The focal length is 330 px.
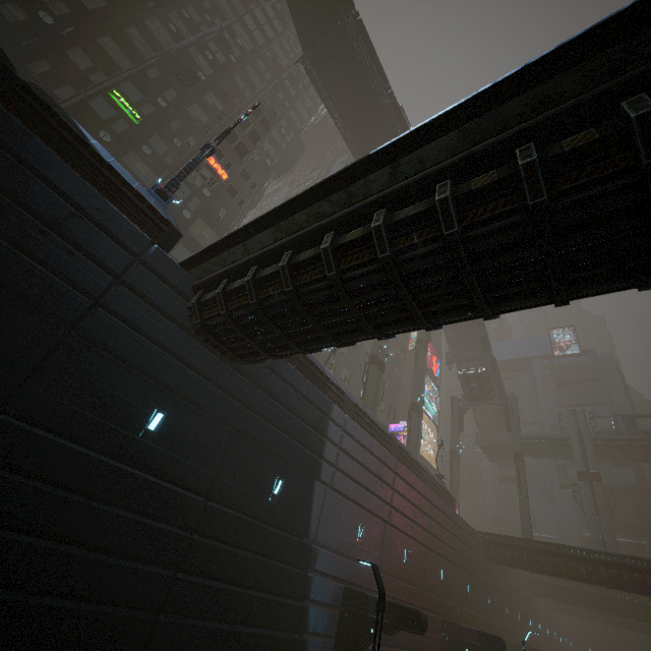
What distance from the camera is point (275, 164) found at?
35.3 meters

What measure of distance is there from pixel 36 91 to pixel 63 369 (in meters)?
8.01

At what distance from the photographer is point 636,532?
42.3m

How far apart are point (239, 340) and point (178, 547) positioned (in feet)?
20.3

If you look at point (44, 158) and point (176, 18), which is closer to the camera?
point (44, 158)

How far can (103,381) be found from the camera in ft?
29.0

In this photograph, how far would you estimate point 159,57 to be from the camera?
24.1 metres

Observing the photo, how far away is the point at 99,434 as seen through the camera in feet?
28.0

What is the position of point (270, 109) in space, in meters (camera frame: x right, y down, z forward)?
(-5.68, -22.14, 33.34)

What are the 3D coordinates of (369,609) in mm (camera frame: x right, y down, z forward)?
(1819, 11689, 13383)

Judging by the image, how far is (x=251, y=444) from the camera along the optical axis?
12.3m

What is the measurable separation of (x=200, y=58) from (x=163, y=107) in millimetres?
8044

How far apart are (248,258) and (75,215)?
4.74 m

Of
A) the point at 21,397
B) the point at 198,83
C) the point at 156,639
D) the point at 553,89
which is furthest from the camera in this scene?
the point at 198,83

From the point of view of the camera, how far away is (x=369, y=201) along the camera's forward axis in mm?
7227

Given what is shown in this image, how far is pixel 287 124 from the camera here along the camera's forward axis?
38750mm

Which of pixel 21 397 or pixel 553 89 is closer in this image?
pixel 553 89

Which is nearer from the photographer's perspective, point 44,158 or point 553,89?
point 553,89

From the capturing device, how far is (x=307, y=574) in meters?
13.0

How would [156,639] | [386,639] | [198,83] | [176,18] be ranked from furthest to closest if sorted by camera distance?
[176,18], [198,83], [386,639], [156,639]

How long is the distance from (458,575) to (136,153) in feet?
129

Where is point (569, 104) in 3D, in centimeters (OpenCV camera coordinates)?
(387, -352, 517)

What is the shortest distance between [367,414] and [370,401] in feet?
26.7
